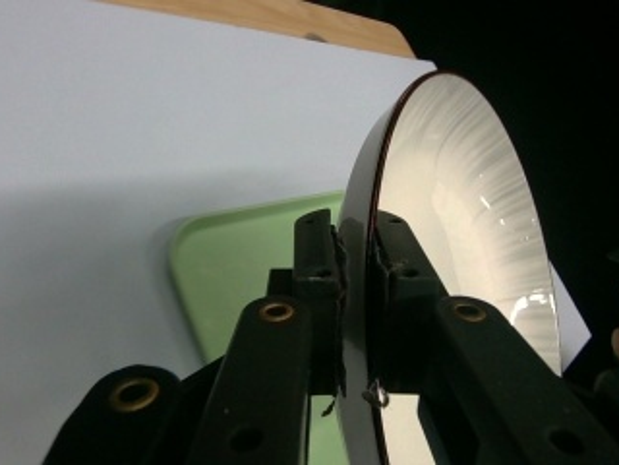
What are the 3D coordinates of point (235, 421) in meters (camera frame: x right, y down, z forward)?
(-0.009, 0.022, 0.050)

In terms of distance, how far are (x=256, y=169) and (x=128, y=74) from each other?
12.7cm

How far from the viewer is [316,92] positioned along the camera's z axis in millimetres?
479

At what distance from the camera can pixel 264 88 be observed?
0.428 meters

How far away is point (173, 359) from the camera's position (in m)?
0.262

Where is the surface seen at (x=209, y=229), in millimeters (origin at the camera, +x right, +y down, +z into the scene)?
(-74, -2, 314)

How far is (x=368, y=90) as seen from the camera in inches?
21.75

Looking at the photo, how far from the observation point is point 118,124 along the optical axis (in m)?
0.311

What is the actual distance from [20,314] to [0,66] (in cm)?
17.1

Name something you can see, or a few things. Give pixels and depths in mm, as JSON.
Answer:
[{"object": "plate", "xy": [469, 223], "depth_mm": 206}]

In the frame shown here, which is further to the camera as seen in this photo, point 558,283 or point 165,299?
point 558,283

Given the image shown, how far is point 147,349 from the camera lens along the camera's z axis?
256 mm

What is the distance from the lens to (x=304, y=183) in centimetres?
40.2

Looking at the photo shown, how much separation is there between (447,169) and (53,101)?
0.266 metres

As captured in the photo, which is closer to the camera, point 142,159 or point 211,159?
point 142,159

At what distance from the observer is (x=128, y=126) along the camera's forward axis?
0.315 metres

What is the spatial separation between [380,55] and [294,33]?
14.8 centimetres

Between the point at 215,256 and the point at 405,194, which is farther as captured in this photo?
the point at 215,256
